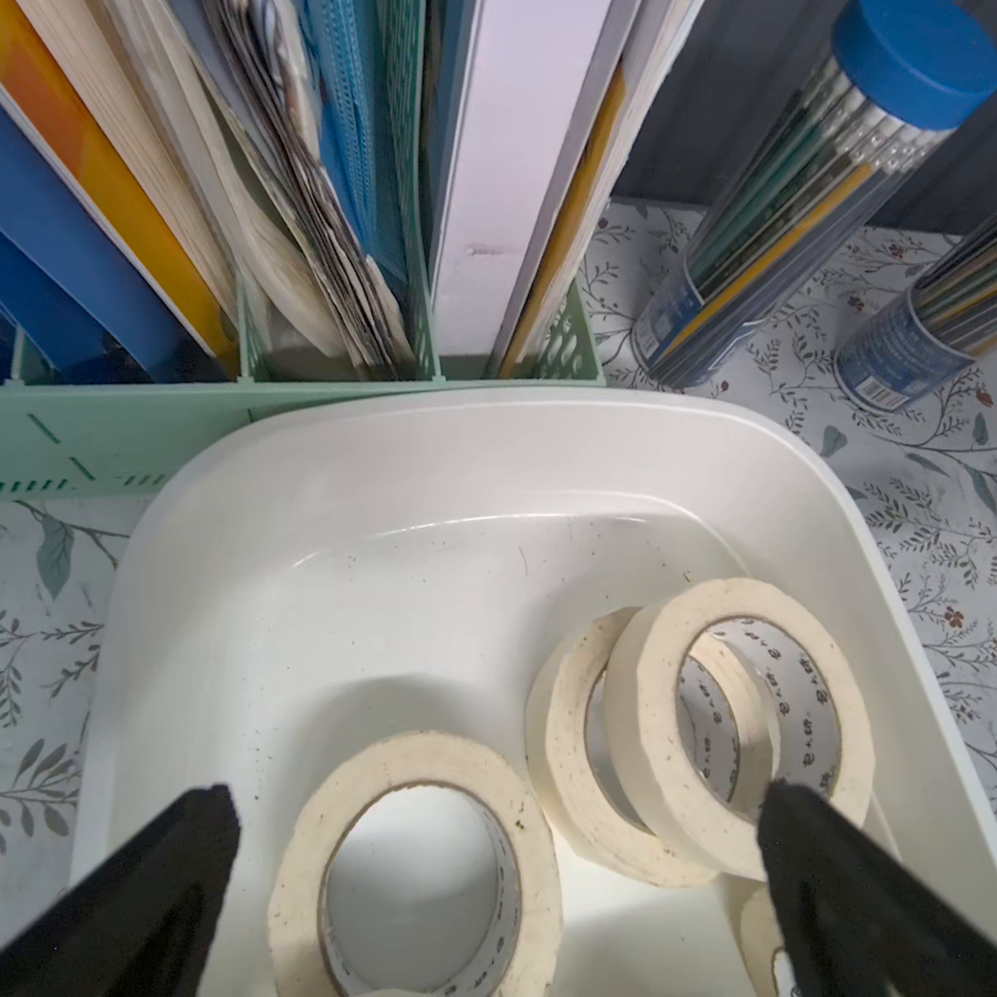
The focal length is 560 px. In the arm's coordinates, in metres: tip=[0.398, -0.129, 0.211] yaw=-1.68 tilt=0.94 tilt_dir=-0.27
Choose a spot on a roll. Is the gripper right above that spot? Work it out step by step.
Roll: pixel (510, 967)
Spot straight below the gripper: (403, 799)
Error right in the picture ≈ 0.042 m
Error up in the picture ≈ -0.055 m
Picture right, in the arm's axes = (cos(yaw), sin(yaw)) = (cos(-1.68), sin(-1.68)) = (-0.109, -0.994)
Picture up, in the arm's axes = (-sin(yaw), cos(yaw)) = (0.994, -0.109)
Move = error right × picture right + error up × picture up = 0.042 × (-0.109, -0.994) + (-0.055) × (0.994, -0.109) = (-0.059, -0.036) m
Target = tip + move = (0.398, -0.129) + (-0.059, -0.036) = (0.339, -0.165) m
Length of the move = √((-0.059)² + (-0.036)²) = 0.069 m
Lined up (within 0.02 m)? 0.069 ≥ 0.02, so no
